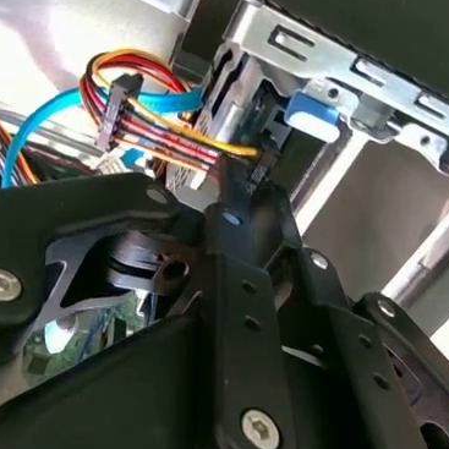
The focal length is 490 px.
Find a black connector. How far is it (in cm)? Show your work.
Location: (126, 88)
Opposite edges: (96, 145), (132, 74)
Apparent size = √((132 - 96)² + (145 - 74)²) = 80 px
Physical size ≈ 2.5 cm
Depth = focal length × physical size / apparent size = 490 × 2.5 / 80 = 15.3 cm
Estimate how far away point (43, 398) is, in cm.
6.5
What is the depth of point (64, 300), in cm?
10.2
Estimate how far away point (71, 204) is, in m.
0.098
